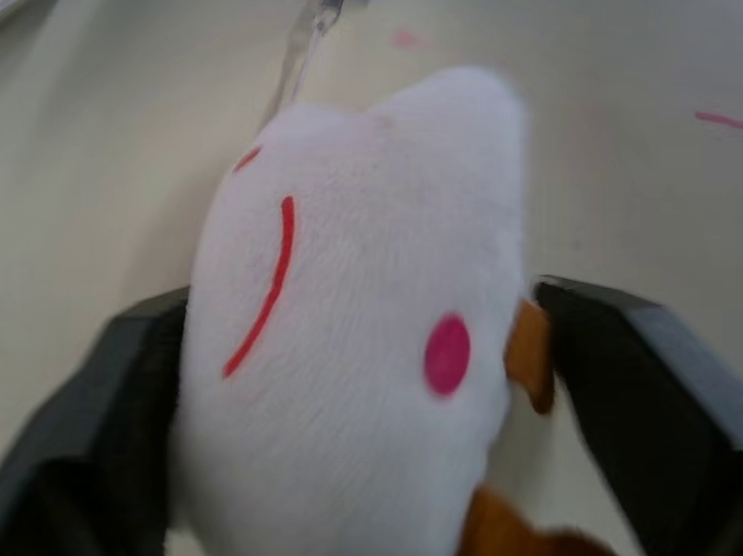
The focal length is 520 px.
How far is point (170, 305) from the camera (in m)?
0.087
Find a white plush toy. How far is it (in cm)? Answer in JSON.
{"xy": [353, 310], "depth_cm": 7.1}
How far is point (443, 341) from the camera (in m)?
0.073
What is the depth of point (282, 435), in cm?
6.5
